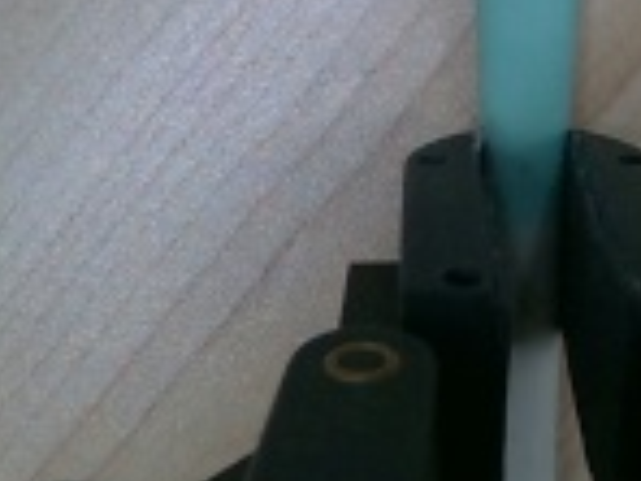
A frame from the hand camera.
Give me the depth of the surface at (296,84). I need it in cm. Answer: 11.0 cm, roughly.
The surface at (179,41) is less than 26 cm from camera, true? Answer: Yes.
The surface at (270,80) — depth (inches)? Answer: It's 4.3 in away.
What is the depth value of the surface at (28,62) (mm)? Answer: The surface at (28,62) sits about 115 mm away.
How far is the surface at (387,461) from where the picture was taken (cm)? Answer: It's 6.2 cm away.
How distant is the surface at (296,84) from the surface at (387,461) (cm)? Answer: About 5.9 cm.
